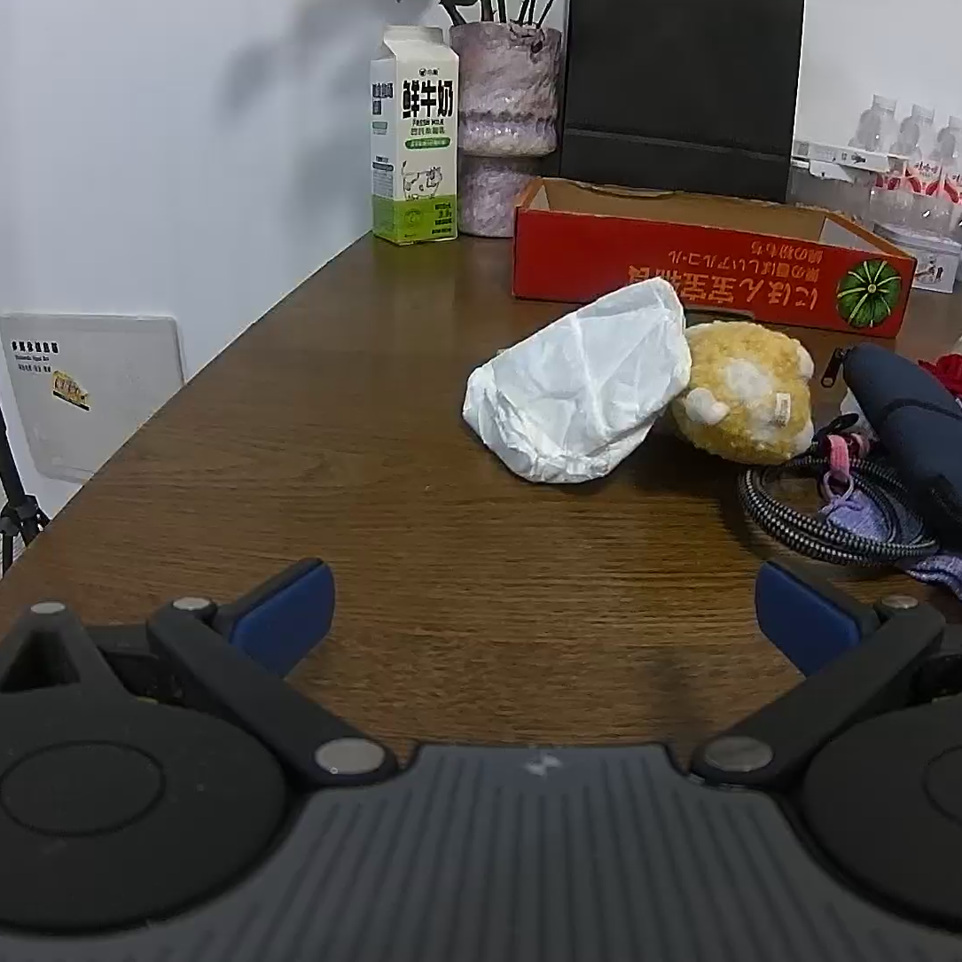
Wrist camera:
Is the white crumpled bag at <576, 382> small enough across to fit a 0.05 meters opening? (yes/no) No.
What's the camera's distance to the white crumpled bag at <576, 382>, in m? 0.271 meters.
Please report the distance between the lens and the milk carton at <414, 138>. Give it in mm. 627 millimeters.
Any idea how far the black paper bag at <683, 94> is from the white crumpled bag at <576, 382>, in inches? 20.2 inches.
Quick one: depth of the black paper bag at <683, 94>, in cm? 64.6 centimeters.
